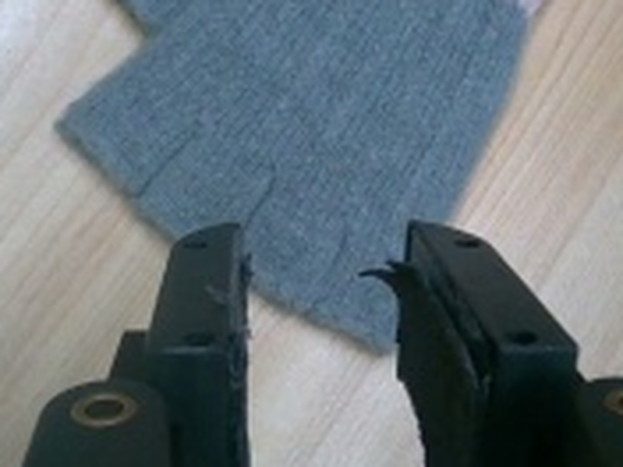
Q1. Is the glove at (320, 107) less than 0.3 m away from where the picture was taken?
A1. yes

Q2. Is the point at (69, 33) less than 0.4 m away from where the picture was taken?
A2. yes

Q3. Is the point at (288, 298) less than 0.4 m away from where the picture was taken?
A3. yes

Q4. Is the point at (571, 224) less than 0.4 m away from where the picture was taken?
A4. yes

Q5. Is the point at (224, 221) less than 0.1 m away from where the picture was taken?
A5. no

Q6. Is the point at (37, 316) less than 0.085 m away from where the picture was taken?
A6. no

